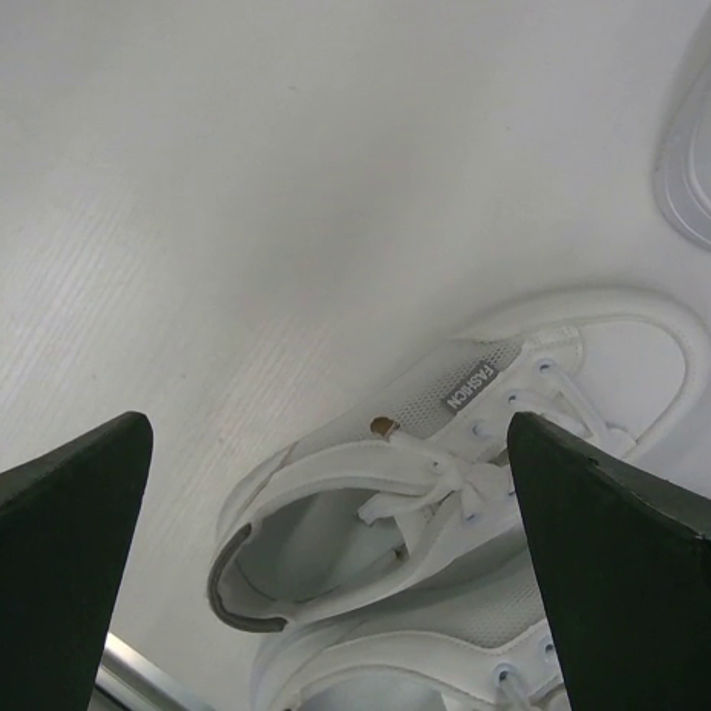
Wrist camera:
1. Holding the gripper still, which way must the sneaker at [471, 648] be shifted, right or left as the camera sees it, to end up at the gripper?
left
2. If the photo were rotated 180 degrees, which side would the sneaker at [471, 648] end up on, right or left?
left
